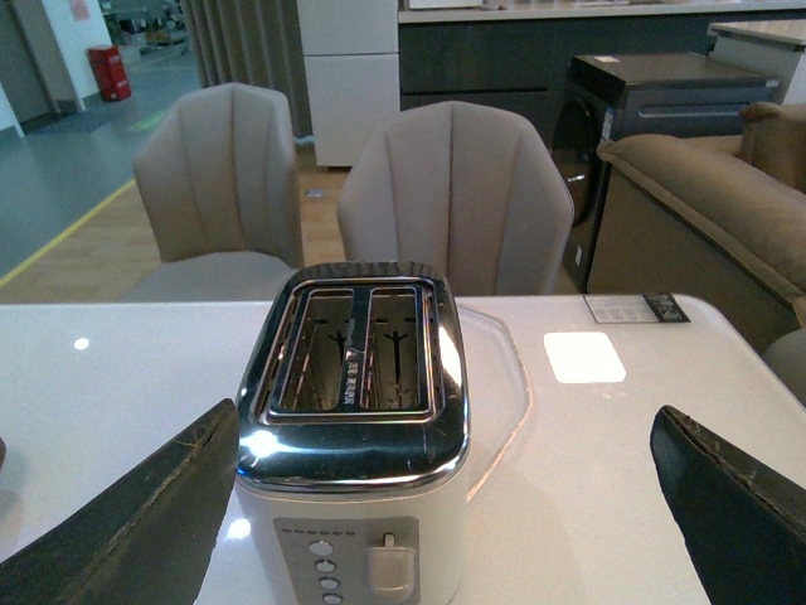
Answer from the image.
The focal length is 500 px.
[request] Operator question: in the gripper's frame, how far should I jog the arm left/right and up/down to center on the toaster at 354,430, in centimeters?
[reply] The gripper should go 3.7 cm to the left and 14.0 cm down.
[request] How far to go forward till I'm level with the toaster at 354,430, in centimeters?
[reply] 14.4 cm from the fingertips.
